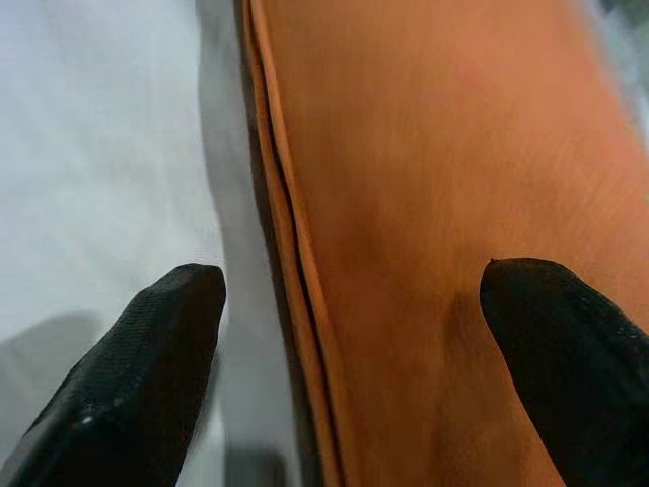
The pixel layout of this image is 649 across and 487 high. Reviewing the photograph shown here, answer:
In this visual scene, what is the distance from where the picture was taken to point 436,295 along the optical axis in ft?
0.373

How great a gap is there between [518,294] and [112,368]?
0.076 meters

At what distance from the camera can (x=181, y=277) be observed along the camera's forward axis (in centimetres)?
8.7

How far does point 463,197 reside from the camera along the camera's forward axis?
12.5 cm

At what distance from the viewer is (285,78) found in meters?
0.163

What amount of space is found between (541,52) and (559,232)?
7.4cm

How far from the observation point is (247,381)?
0.139 metres

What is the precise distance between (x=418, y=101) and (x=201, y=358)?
0.353 feet

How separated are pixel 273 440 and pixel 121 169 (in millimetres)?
106

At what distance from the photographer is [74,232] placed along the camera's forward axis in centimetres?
12.8

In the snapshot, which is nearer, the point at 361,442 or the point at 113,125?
the point at 361,442

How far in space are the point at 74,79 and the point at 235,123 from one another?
0.195 feet

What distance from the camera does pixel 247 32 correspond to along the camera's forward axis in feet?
0.608

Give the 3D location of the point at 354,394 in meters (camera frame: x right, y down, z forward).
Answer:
(0.008, 0.042, 0.115)

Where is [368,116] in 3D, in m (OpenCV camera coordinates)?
(0.015, -0.044, 0.142)

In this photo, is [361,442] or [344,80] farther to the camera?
[344,80]

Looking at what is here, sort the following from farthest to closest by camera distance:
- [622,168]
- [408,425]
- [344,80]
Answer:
[344,80] > [622,168] > [408,425]

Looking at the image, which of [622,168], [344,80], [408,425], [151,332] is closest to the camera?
[151,332]

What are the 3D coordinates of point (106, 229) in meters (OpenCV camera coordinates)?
(-0.072, -0.004, 0.134)

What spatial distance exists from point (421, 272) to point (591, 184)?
0.062 meters

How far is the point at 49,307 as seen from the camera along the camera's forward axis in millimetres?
118

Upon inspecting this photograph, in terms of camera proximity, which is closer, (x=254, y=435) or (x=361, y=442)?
(x=361, y=442)

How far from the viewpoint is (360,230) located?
0.128 m
